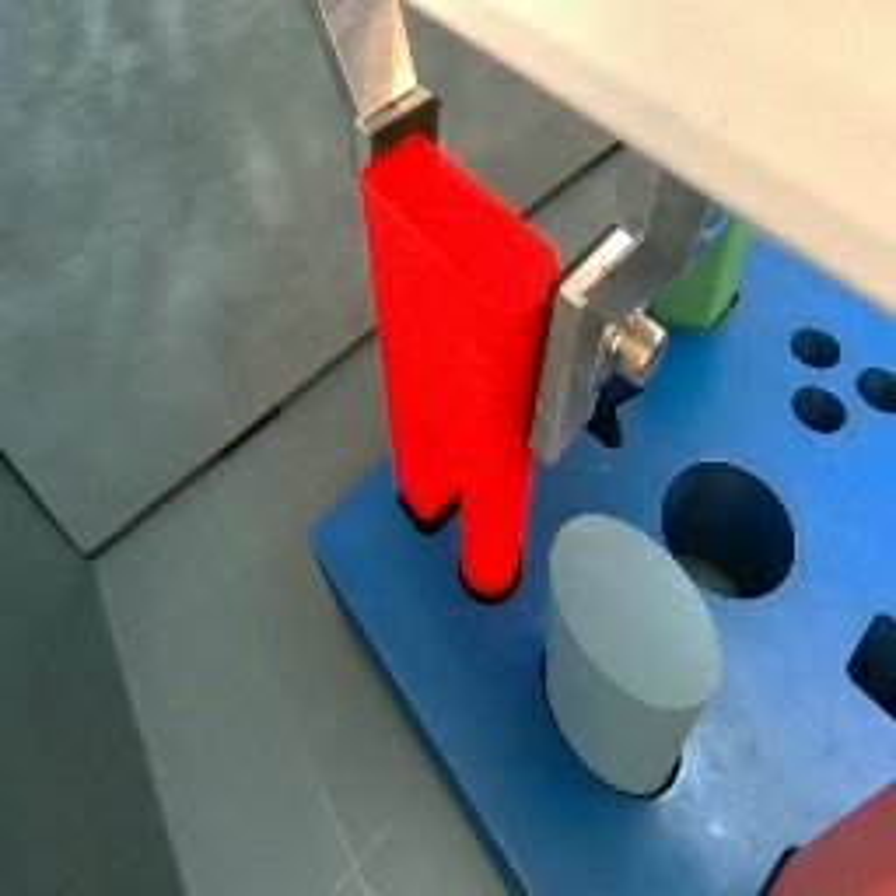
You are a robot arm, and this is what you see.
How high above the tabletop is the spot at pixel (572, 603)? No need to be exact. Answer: It's 100 mm up.
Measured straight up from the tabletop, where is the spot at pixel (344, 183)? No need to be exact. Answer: It's 54 mm up.
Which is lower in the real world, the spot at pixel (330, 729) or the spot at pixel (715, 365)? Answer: The spot at pixel (330, 729) is lower.
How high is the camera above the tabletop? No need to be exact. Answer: It's 220 mm up.
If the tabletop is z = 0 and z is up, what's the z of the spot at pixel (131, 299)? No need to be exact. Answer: It's 61 mm up.
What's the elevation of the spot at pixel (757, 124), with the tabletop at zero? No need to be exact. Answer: Its height is 189 mm.
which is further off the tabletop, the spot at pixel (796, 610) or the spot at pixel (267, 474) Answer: The spot at pixel (796, 610) is higher.
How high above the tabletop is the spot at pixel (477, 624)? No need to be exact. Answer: Its height is 50 mm.
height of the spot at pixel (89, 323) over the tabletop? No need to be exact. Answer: It's 61 mm up.
